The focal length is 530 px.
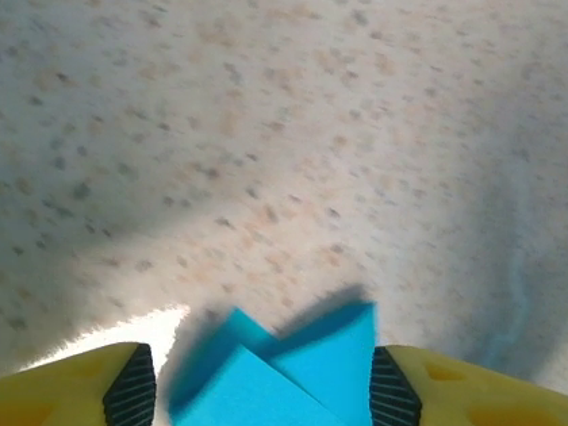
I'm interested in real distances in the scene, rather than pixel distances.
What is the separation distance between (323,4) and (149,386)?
0.09 metres

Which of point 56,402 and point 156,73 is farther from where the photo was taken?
point 156,73

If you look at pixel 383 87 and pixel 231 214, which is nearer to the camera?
pixel 231 214

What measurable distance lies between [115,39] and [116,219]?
3.4cm

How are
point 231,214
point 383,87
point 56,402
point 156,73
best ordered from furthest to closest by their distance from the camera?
point 383,87 → point 231,214 → point 156,73 → point 56,402

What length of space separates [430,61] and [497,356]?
5.40 inches

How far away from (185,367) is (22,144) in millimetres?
62

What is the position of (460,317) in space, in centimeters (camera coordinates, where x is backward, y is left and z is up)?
(-20.4, -6.6, -3.9)

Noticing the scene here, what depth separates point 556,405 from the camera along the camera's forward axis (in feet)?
0.23

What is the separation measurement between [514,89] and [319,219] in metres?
0.11

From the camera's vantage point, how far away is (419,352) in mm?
88

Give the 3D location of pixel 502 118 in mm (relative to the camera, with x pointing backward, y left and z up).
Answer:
(-196, -80, 35)

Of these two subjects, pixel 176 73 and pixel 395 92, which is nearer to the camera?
pixel 176 73

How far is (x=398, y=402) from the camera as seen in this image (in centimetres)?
8.2

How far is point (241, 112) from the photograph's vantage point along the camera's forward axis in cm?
11.7

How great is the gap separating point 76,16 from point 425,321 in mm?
149

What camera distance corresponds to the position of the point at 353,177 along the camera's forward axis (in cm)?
14.7

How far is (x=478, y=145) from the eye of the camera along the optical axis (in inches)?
7.39

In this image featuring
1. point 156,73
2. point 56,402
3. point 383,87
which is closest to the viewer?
point 56,402

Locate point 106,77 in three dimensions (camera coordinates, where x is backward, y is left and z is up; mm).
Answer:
(-95, 33, 25)

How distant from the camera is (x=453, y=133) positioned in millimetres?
176

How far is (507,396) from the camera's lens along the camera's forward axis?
7.3cm

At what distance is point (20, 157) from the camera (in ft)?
0.29
